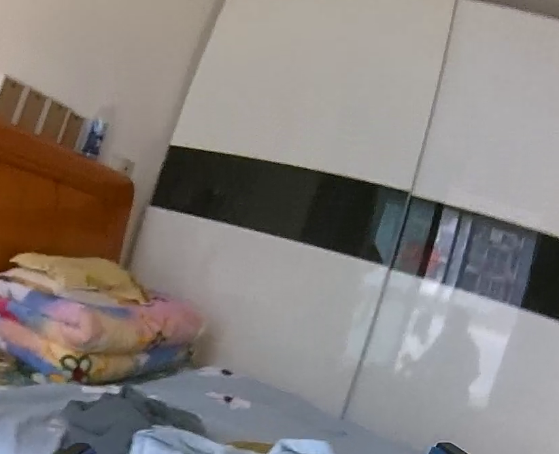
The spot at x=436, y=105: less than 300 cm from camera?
yes
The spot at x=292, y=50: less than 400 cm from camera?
yes
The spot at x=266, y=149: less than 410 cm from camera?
yes
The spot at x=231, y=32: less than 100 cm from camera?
no
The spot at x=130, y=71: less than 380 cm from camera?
yes
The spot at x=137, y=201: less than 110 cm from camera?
no
